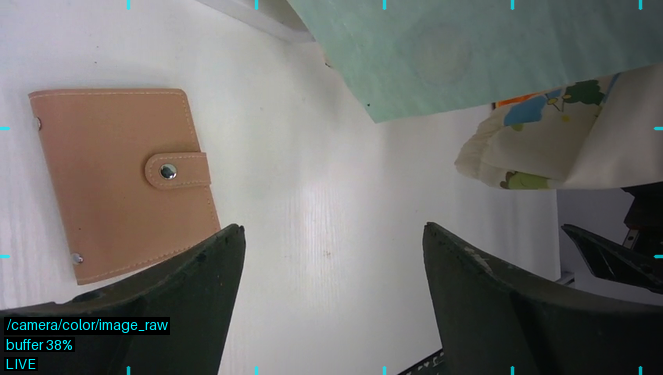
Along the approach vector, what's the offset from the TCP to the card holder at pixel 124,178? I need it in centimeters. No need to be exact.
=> 5cm
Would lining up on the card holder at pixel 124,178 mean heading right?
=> No
